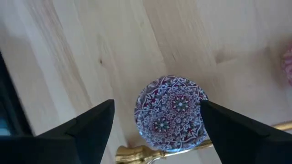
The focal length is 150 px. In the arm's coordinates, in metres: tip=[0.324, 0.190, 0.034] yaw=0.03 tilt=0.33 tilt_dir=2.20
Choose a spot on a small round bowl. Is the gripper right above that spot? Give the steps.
Small round bowl: pixel (173, 112)
Where the gripper would land: (160, 103)
Gap right in the picture ≈ 0.010 m
Gap up in the picture ≈ -0.006 m
Picture right, in the arm's axes = (cos(yaw), sin(yaw)) = (cos(0.03), sin(0.03)) = (1.000, 0.030)
Picture up, in the arm's axes = (-sin(yaw), cos(yaw)) = (-0.030, 1.000)
Move = gap right * picture right + gap up * picture up = 0.010 * (1.000, 0.030) + (-0.006) * (-0.030, 1.000) = (0.010, -0.006) m
New position = tip + move = (0.324, 0.190) + (0.010, -0.006) = (0.334, 0.184) m
Distance to move = sqrt(0.010^2 + (-0.006)^2) = 0.012 m
Lined up (within 0.02 m)? 0.012 < 0.02, so yes
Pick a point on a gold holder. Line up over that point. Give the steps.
Gold holder: pixel (150, 152)
Where the gripper would land: (160, 103)
Gap right in the picture ≈ -0.011 m
Gap up in the picture ≈ -0.053 m
Picture right, in the arm's axes = (cos(yaw), sin(yaw)) = (cos(0.03), sin(0.03)) = (1.000, 0.030)
Picture up, in the arm's axes = (-sin(yaw), cos(yaw)) = (-0.030, 1.000)
Move = gap right * picture right + gap up * picture up = -0.011 * (1.000, 0.030) + (-0.053) * (-0.030, 1.000) = (-0.009, -0.053) m
New position = tip + move = (0.324, 0.190) + (-0.009, -0.053) = (0.315, 0.137) m
Distance to move = sqrt((-0.009)^2 + (-0.053)^2) = 0.054 m
Lined up to begin with (within 0.02 m)? 0.054 >= 0.02, so no
